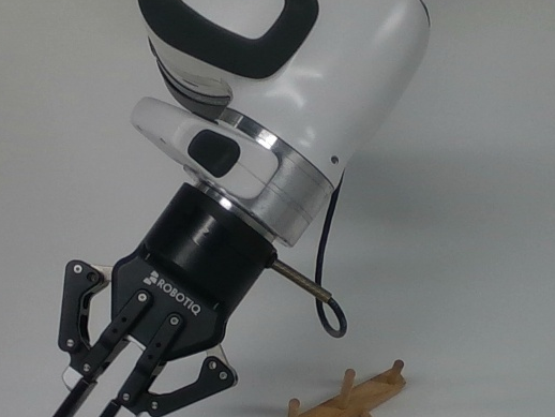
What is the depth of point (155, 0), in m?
0.58
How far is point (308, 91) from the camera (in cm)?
58.0
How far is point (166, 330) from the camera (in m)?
0.60
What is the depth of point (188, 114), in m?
0.54
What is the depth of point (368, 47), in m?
0.58
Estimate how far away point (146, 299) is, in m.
0.60
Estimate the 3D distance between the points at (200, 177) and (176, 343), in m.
0.11
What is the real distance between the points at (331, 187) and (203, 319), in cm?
11.8
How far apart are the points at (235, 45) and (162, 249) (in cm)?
13.0
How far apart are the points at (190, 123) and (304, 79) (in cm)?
8.5
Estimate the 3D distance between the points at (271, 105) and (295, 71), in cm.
2.5
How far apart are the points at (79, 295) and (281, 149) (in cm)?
15.8
